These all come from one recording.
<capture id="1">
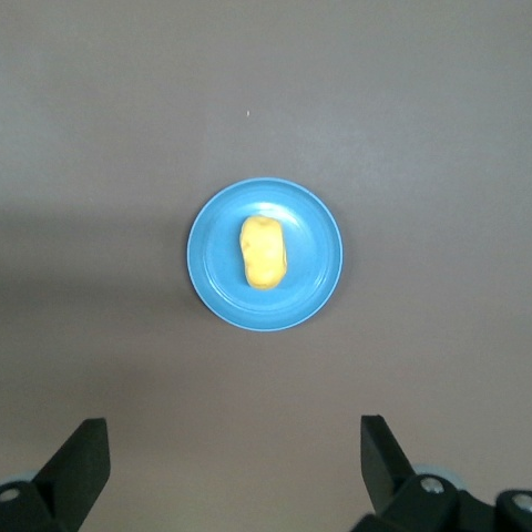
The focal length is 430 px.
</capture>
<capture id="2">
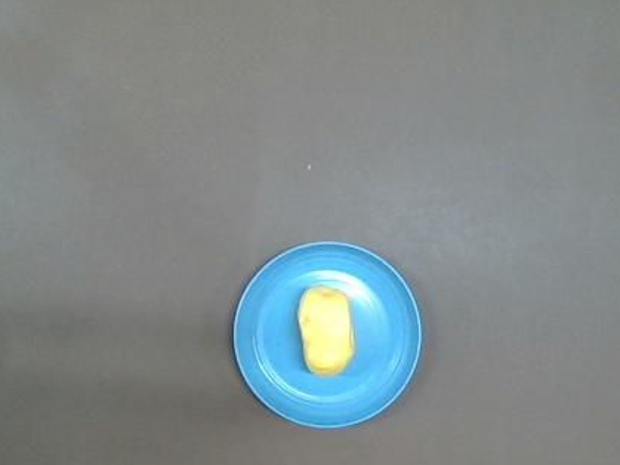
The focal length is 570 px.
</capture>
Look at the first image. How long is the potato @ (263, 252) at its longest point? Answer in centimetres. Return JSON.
{"result_cm": 9.1}
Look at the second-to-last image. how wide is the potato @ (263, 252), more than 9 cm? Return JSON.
{"result": false}
